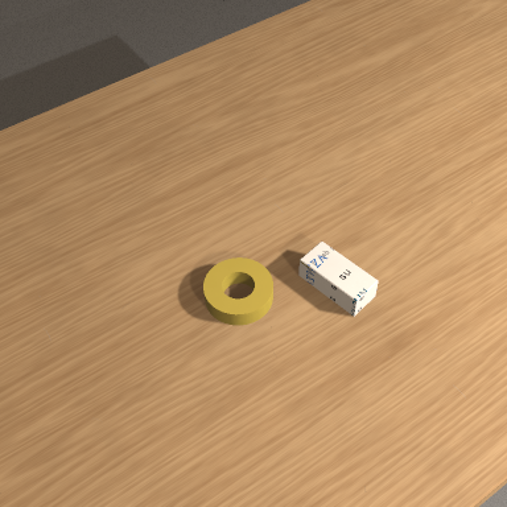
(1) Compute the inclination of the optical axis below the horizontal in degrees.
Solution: 52 degrees
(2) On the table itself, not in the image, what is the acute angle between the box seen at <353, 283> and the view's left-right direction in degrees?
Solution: 44 degrees
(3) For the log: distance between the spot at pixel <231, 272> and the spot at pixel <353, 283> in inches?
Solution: 4.7 inches
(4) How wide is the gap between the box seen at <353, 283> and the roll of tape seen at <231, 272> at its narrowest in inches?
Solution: 1.2 inches
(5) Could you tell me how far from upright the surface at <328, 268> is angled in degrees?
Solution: 89 degrees
